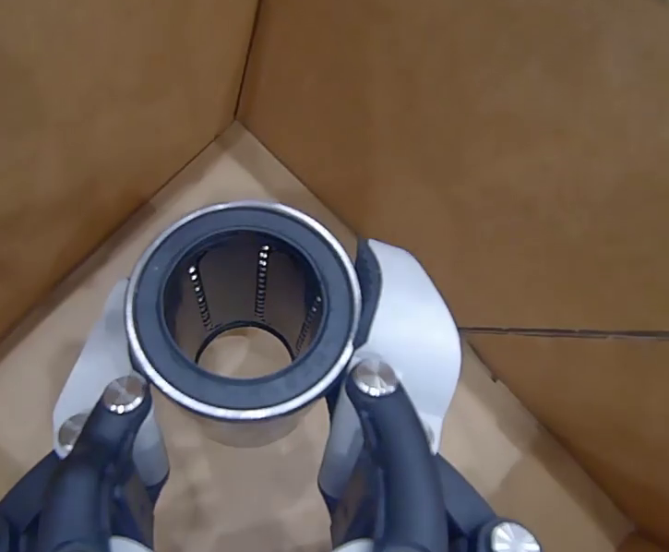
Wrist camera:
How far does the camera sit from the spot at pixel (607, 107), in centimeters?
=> 9.2 cm
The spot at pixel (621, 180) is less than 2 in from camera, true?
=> No
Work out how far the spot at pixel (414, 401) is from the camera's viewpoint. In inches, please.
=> 3.6 in
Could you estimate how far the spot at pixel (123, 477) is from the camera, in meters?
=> 0.072 m
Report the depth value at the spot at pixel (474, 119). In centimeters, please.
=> 11.6 cm
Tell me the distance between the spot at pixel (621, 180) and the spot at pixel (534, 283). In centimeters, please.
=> 5.6 cm
